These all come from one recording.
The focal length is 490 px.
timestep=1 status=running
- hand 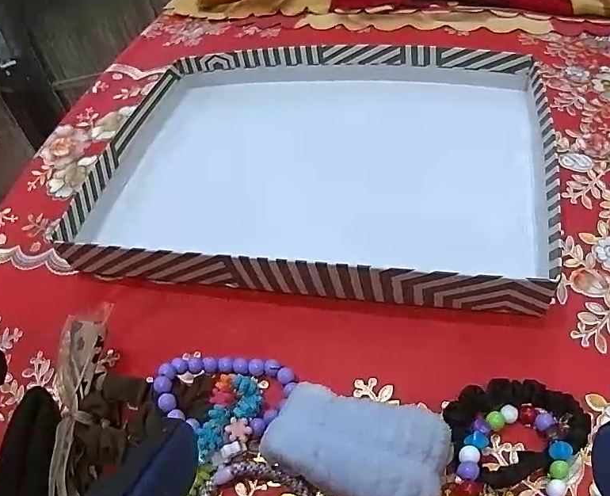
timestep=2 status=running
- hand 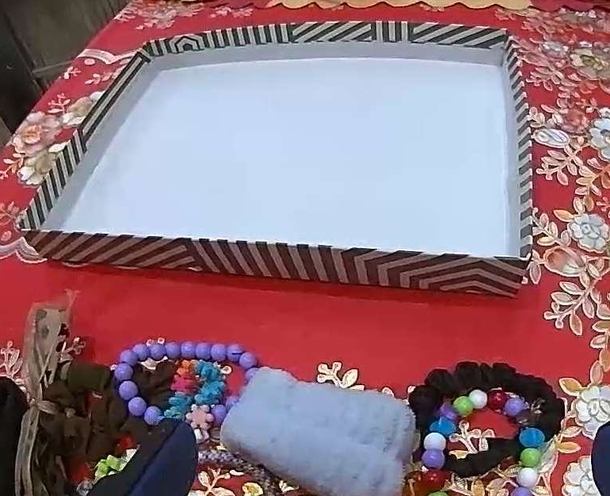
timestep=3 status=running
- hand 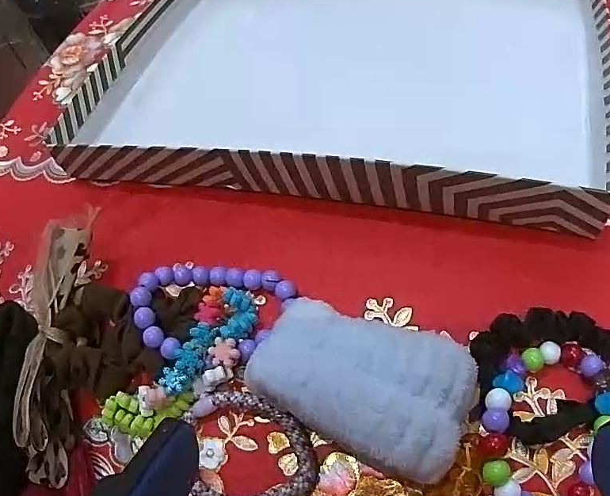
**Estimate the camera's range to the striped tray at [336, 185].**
About 22.7 cm

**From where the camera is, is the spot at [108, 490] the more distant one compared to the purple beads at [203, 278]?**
No

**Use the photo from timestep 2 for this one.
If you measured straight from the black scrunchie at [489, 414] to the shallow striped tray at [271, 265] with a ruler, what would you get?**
About 13.8 cm

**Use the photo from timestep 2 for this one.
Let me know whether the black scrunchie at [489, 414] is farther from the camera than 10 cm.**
Yes

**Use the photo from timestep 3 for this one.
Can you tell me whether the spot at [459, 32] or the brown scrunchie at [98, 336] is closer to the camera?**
The brown scrunchie at [98, 336]

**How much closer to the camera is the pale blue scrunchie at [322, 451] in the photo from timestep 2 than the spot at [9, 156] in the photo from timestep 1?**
112.3 cm

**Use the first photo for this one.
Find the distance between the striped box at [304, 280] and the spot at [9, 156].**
About 142.6 cm

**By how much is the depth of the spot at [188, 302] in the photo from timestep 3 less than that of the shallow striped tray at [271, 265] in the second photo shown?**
4.5 cm

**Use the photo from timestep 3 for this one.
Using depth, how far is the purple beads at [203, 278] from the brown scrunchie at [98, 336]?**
About 6.0 cm

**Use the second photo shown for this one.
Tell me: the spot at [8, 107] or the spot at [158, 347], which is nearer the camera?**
The spot at [158, 347]

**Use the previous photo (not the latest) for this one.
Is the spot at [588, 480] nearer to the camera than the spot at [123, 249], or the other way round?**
The spot at [588, 480]

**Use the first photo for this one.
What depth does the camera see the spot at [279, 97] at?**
About 42.2 cm

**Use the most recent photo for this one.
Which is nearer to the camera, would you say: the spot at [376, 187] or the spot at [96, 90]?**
The spot at [376, 187]

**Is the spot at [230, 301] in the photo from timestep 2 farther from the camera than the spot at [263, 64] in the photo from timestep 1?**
No

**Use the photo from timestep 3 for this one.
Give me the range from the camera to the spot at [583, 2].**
About 27.8 cm

